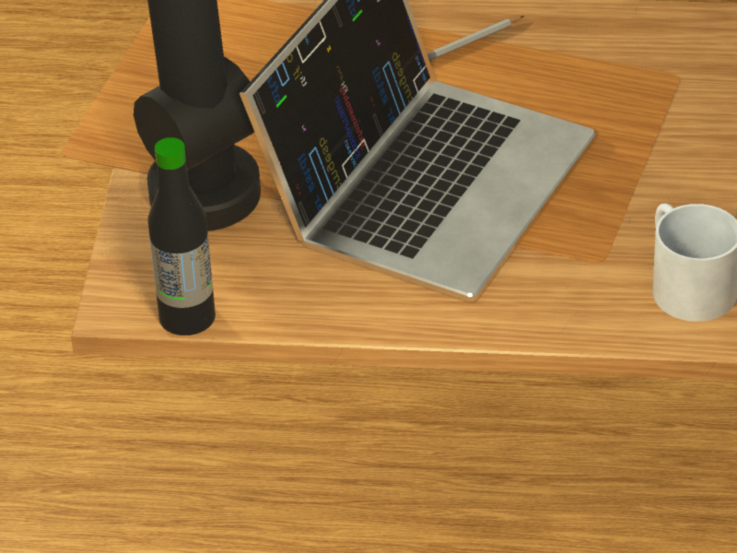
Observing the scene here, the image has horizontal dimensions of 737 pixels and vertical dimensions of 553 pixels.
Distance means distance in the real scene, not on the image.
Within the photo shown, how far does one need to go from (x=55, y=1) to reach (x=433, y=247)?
73.36 inches

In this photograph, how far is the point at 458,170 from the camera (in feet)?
9.85

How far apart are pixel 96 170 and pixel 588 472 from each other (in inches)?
39.53

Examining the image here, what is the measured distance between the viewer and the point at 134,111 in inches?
114.99

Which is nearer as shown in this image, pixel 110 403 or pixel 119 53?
pixel 110 403

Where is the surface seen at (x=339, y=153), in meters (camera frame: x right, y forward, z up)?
(-0.032, 2.973, 0.135)

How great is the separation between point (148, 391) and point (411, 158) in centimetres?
100.0

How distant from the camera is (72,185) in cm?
425.3

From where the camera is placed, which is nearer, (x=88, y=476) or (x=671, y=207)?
(x=671, y=207)

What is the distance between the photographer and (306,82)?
2.92m

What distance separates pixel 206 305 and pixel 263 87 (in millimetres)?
239

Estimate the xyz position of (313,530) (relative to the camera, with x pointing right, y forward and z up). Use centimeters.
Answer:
(-7.5, 369.2, -34.6)

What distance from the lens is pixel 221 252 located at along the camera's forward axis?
2935 millimetres

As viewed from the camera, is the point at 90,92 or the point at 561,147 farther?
the point at 90,92

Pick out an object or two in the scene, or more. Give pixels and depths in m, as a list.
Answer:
- pencil (472,38): 3.190 m
- laptop (402,151): 3.032 m

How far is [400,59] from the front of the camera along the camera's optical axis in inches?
120.60

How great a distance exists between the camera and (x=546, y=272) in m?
2.89

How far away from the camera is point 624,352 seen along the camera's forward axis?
279.9 cm
